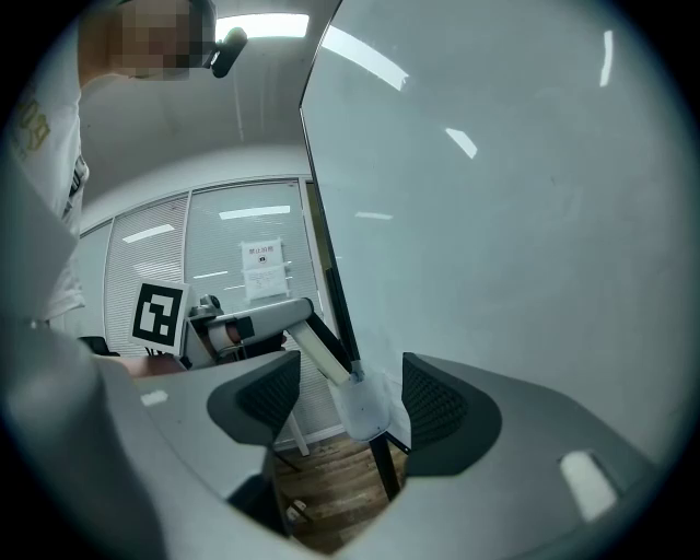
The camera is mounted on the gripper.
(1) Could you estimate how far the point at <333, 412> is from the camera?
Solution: about 1.13 m
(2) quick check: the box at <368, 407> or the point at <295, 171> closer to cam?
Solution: the box at <368, 407>
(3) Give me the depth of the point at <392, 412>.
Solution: about 0.20 m
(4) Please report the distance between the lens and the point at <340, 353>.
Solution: about 0.19 m
